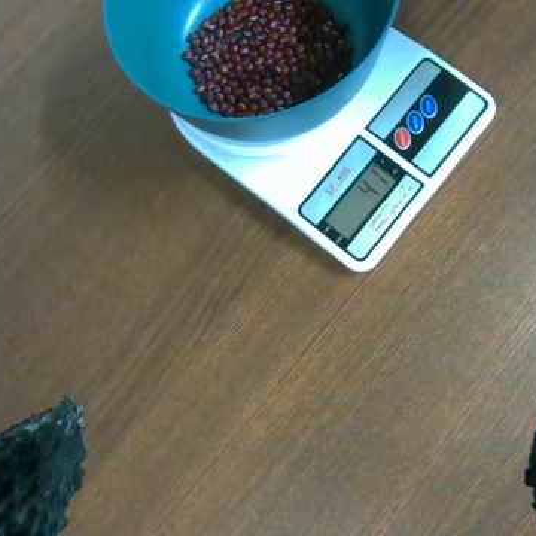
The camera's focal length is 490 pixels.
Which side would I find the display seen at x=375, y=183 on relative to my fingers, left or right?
Right.
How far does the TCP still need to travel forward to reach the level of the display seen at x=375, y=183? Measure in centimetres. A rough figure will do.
Around 24 cm.
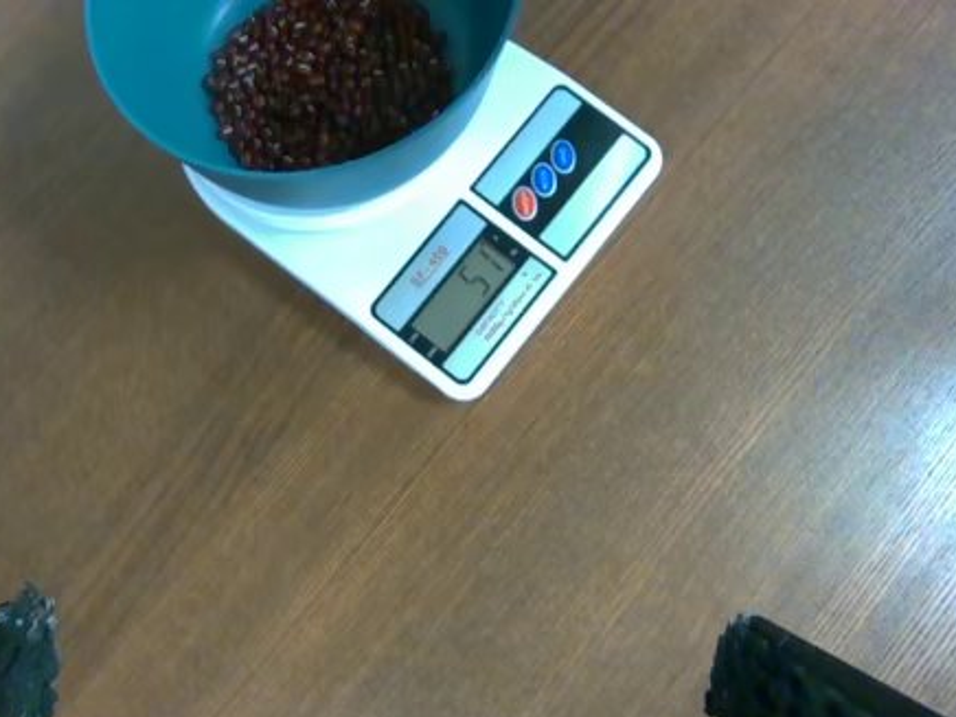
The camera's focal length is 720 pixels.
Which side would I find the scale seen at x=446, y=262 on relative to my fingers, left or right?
Right.
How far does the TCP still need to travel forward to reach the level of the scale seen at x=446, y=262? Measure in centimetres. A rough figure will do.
Around 25 cm.
